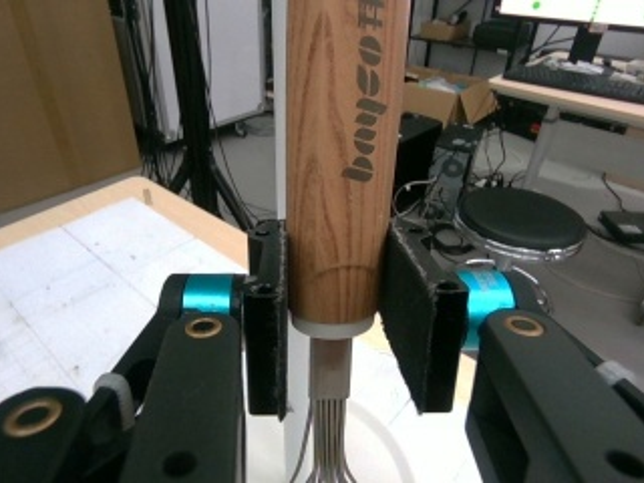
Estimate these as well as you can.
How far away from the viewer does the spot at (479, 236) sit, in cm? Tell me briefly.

Approximately 114.5 cm.

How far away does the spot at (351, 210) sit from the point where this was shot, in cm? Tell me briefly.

8.8 cm, roughly.

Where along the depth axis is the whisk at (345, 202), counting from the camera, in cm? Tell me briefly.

8.8 cm.

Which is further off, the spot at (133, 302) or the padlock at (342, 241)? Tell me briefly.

This photo doesn't show any padlock.

